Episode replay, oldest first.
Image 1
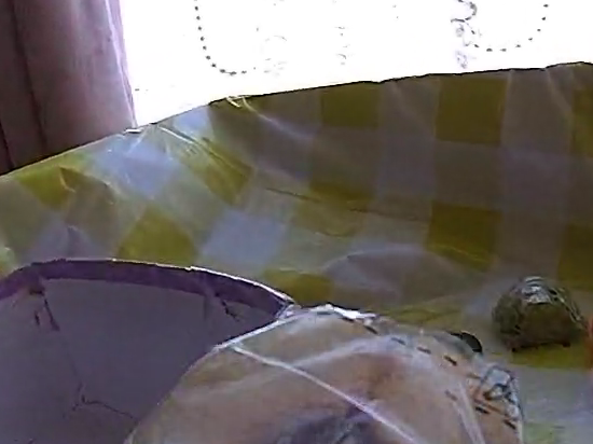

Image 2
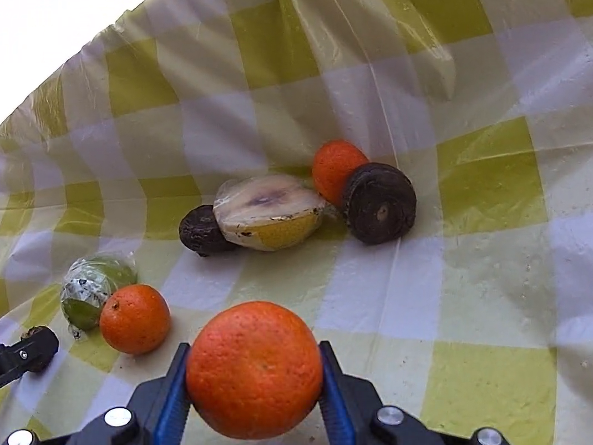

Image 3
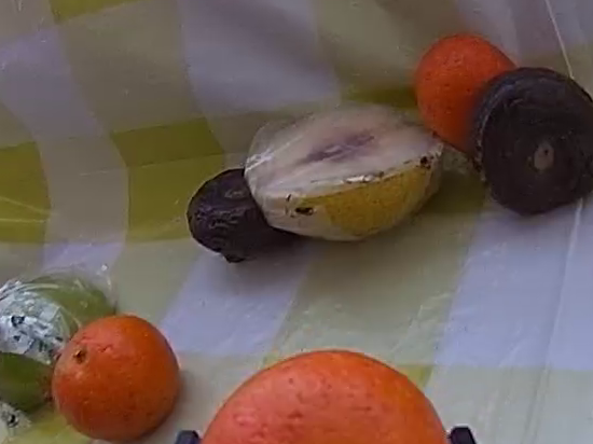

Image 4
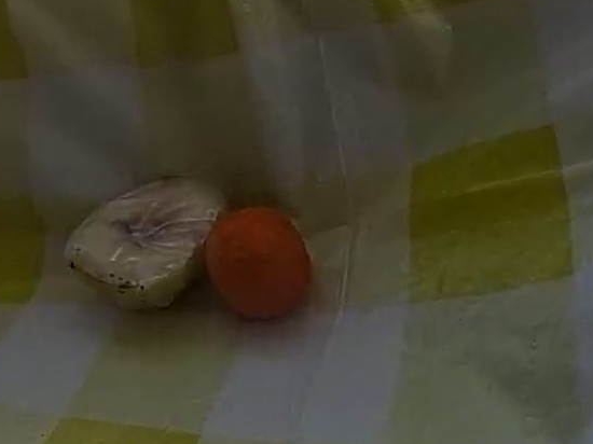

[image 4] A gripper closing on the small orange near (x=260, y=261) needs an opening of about 1.4 inches.
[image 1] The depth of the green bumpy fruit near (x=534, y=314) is 16.9 inches.
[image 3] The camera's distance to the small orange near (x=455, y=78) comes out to 7.4 inches.
